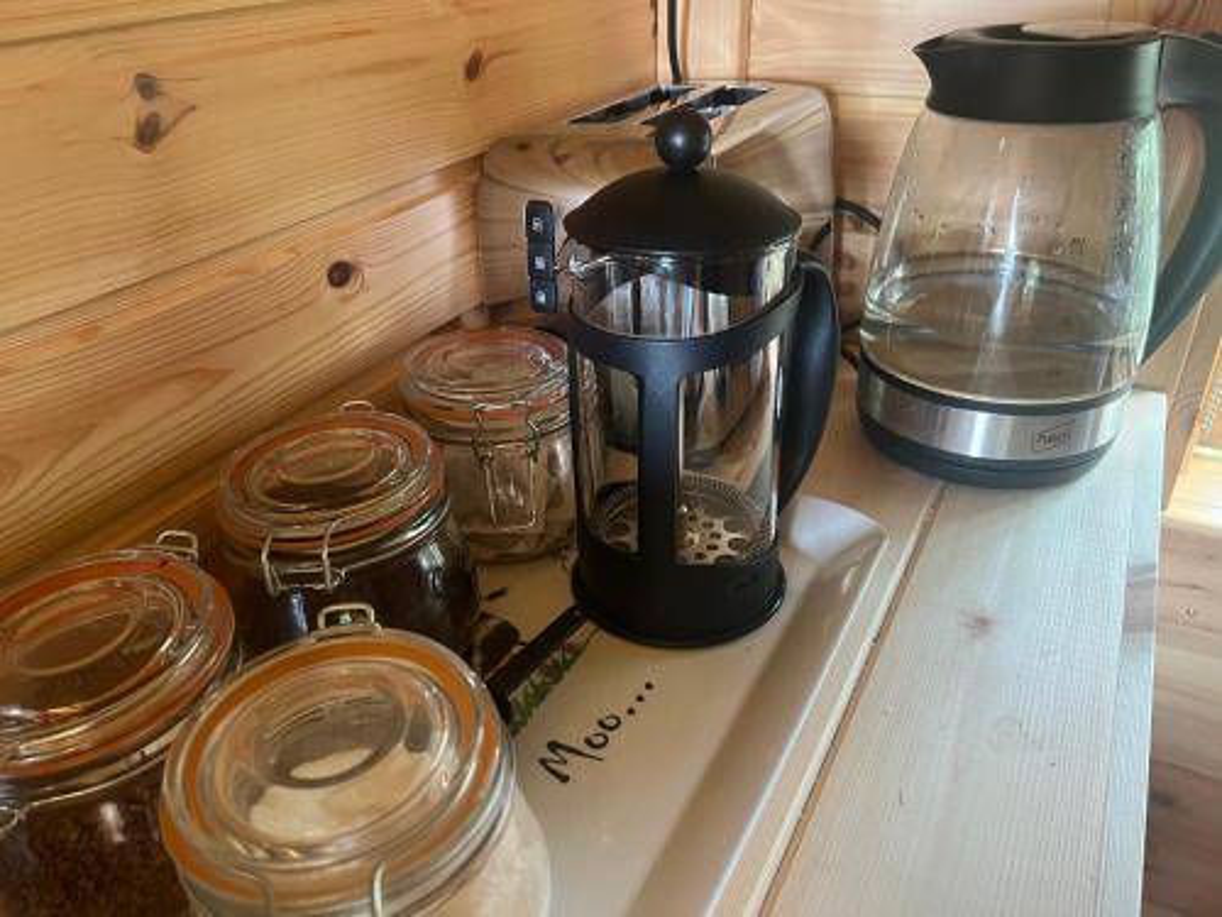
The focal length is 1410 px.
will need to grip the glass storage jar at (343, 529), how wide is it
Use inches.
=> 4.2 inches
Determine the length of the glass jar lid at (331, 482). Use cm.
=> 9.3 centimeters
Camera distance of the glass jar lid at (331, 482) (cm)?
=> 58.0 centimeters
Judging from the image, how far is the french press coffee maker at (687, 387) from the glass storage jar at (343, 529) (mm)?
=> 157 millimeters
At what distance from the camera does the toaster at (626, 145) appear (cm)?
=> 74.1 centimeters
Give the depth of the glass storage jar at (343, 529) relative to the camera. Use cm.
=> 55.8 centimeters
